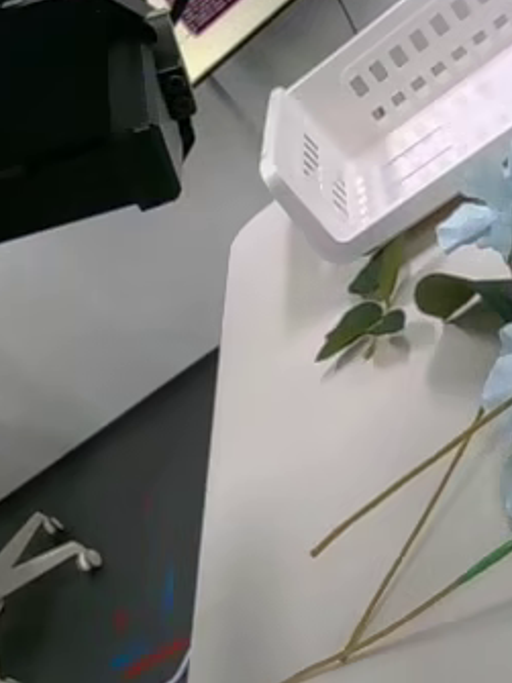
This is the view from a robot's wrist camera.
pixel <135, 545> depth from viewpoint:
2.22 metres
pixel <105, 492> camera distance:
2.58 metres
depth reading for pixel <339, 23>:
2.19 metres
camera proximity pixel <464, 37> vs pixel <117, 294>:
Pixel <464, 37>
pixel <86, 449> compared to pixel <321, 518>, nearer:
Pixel <321, 518>
